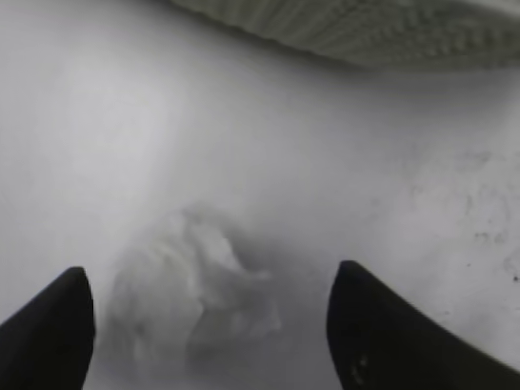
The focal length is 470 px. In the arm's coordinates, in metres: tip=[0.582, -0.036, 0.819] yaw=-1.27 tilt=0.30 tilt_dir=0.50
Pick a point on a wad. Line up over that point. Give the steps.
Wad: at (193, 285)
Spot straight below the gripper: (218, 257)
Error right in the image ~ -0.008 m
Error up in the image ~ -0.010 m
Image right, in the arm's axes = (cos(yaw), sin(yaw)) = (cos(-1.27), sin(-1.27)) = (0.296, -0.955)
Image up, in the arm's axes = (-sin(yaw), cos(yaw)) = (0.955, 0.296)
Move = error right * image right + error up * image up = -0.008 * (0.296, -0.955) + (-0.010) * (0.955, 0.296) = (-0.012, 0.005) m
New position = tip + move = (0.582, -0.036) + (-0.012, 0.005) = (0.570, -0.031) m
Length of the move = sqrt((-0.012)**2 + 0.005**2) = 0.013 m
Lined up before moving (within 0.02 m)? 0.013 < 0.02, so yes
